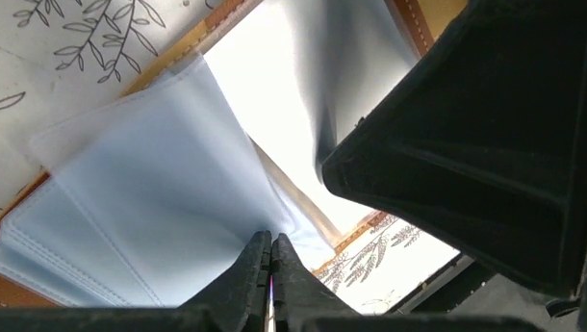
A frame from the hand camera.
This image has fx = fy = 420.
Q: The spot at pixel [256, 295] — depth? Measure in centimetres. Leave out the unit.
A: 8.5
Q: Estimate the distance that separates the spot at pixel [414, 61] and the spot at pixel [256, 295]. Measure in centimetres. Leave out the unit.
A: 10.5
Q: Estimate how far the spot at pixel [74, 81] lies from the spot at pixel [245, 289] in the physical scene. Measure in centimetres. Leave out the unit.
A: 7.3
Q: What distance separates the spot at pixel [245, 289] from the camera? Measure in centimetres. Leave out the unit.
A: 8.8
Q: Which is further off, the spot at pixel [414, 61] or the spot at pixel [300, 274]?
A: spot at pixel [414, 61]
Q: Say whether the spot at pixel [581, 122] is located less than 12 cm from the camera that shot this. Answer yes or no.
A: Yes.
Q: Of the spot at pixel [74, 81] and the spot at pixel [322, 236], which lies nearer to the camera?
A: spot at pixel [74, 81]
